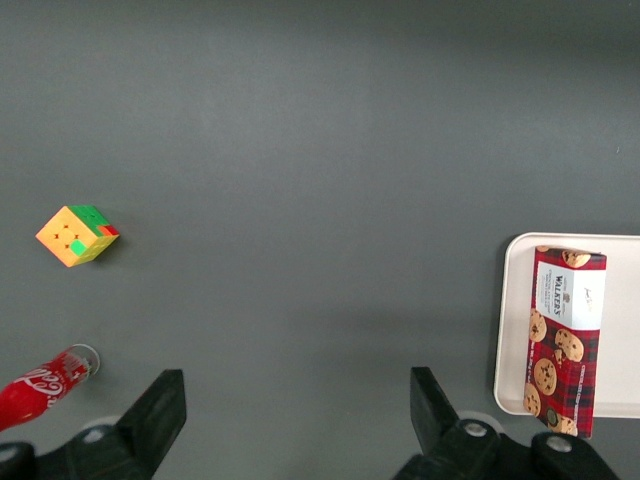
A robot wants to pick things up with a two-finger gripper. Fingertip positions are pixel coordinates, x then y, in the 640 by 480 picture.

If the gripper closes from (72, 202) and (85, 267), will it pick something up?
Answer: Yes

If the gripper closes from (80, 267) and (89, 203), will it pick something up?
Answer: Yes

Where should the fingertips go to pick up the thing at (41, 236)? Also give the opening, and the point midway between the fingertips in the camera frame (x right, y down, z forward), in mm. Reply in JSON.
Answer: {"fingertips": [[71, 203], [92, 265]], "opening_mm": 87, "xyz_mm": [-324, -14, 519]}

